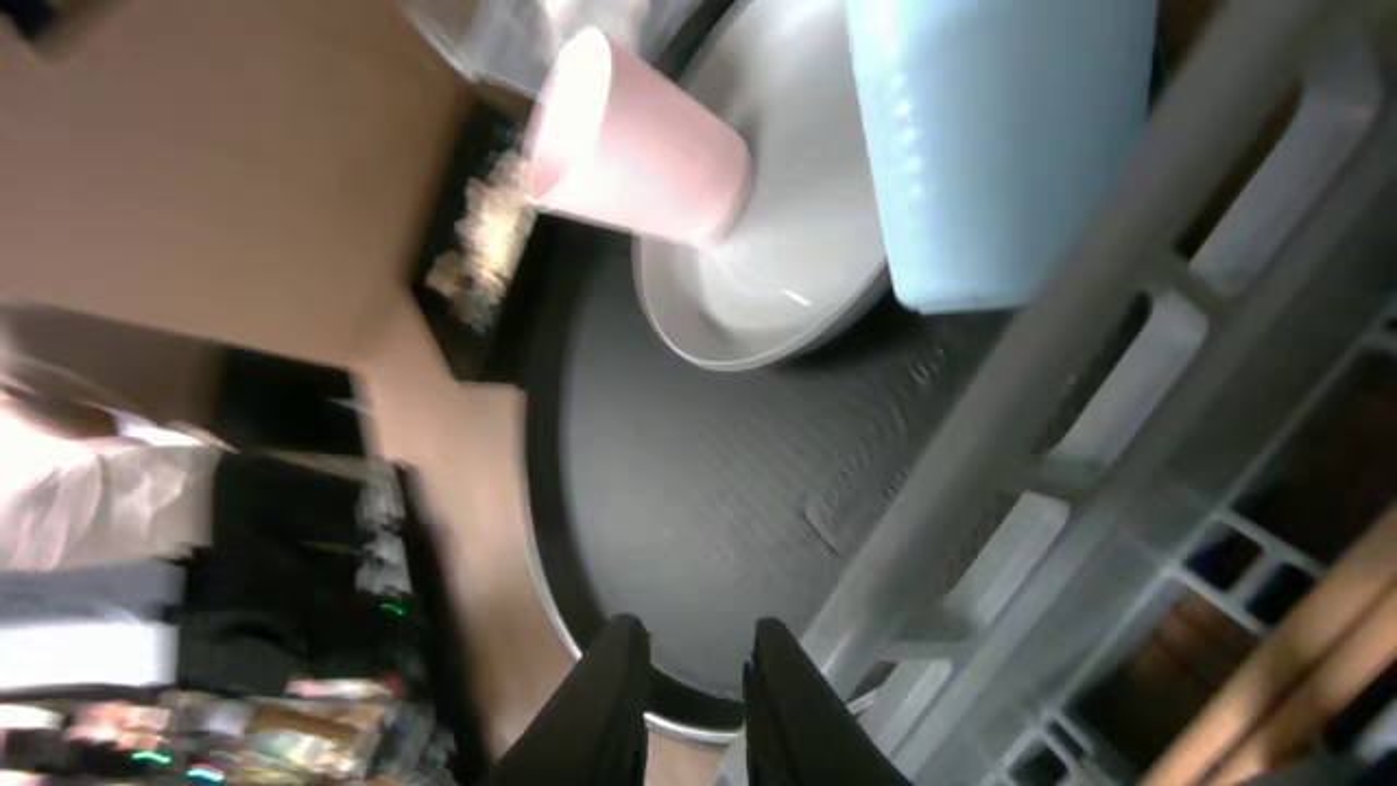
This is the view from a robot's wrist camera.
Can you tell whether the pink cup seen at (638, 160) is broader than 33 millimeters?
yes
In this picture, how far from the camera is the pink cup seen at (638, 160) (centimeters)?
28.5 centimeters
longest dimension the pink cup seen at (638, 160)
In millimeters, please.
104 millimeters
